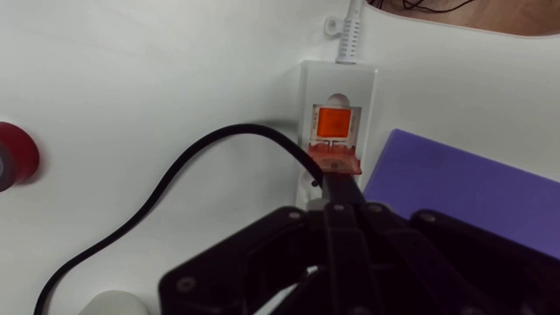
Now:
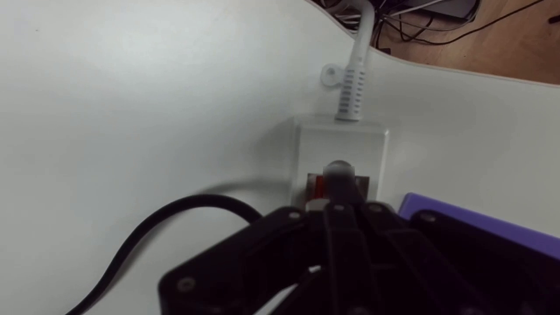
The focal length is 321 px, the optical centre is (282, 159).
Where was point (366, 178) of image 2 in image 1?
[359, 108]
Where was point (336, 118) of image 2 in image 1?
[336, 61]
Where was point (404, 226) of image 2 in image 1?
on the gripper
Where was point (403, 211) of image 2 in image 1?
[387, 146]
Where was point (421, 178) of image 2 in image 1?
[406, 116]
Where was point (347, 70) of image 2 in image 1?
[345, 21]
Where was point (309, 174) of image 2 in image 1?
[314, 105]
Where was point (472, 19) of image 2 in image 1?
out of view
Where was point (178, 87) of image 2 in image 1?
[206, 37]
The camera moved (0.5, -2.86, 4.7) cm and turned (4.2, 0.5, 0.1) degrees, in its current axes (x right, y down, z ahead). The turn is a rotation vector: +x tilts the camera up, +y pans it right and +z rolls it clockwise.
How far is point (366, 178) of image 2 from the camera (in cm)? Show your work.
In image 1: (359, 108)
Lens distortion: small
Corrected for the turn = (359, 108) rotated by (-4.2, -0.5, -0.1) degrees = (355, 132)
Shift in y = 132 - 178 = -46 px
Pixels from centre = 132 - 159 = -27 px
Depth = (focal length * move down - pixels from centre * move ahead) / shift = (321 * (-2.86) - (-27) * 4.7) / (-46) = (-918.06 - (-126.9)) / (-46) = -791.16 / (-46) = 17.2 cm
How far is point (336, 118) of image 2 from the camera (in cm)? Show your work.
In image 1: (336, 61)
Lens distortion: small
Corrected for the turn = (336, 61) rotated by (-4.2, -0.5, -0.1) degrees = (332, 86)
Shift in y = 86 - 118 = -32 px
Pixels from centre = 86 - 159 = -73 px
Depth = (focal length * move down - pixels from centre * move ahead) / shift = (321 * (-2.86) - (-73) * 4.7) / (-32) = (-918.06 - (-343.1)) / (-32) = -574.96 / (-32) = 18.0 cm
